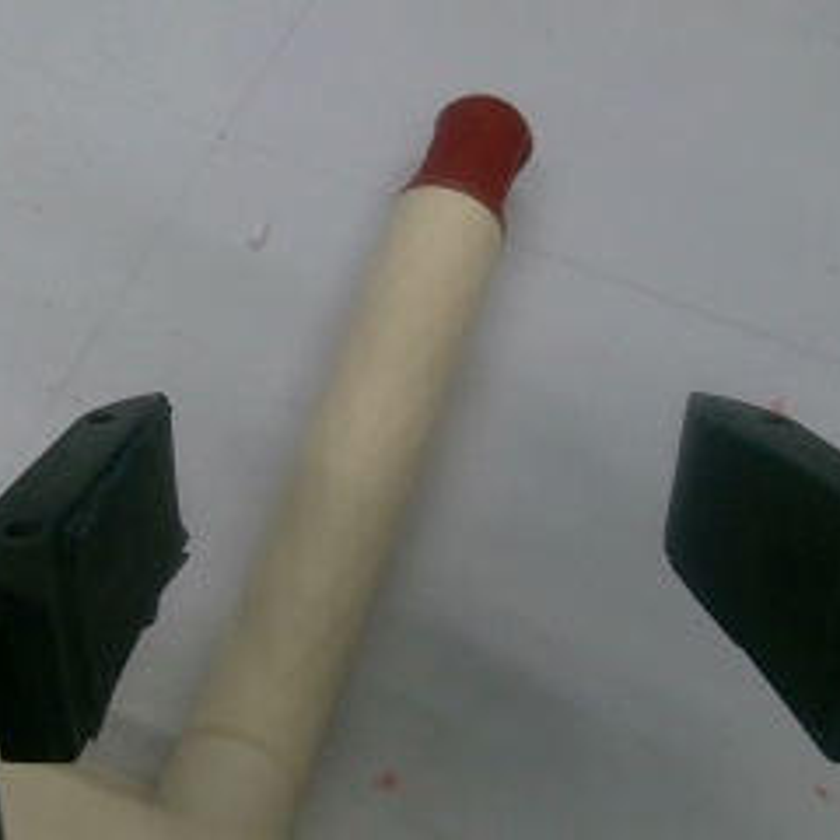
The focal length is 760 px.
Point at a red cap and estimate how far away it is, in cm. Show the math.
Pixel: (474, 141)
Opposite edges: (435, 136), (515, 170)
Size in pixels = sqrt((515 - 435)^2 + (170 - 136)^2) = 87 px
Actual size ≈ 1.8 cm
Depth = focal length * actual size / size in pixels = 760 * 1.8 / 87 = 15.7 cm
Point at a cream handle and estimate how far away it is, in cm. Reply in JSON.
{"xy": [358, 509], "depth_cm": 13.2}
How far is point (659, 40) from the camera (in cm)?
20.0
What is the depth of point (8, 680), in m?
0.069
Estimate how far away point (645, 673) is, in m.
0.134
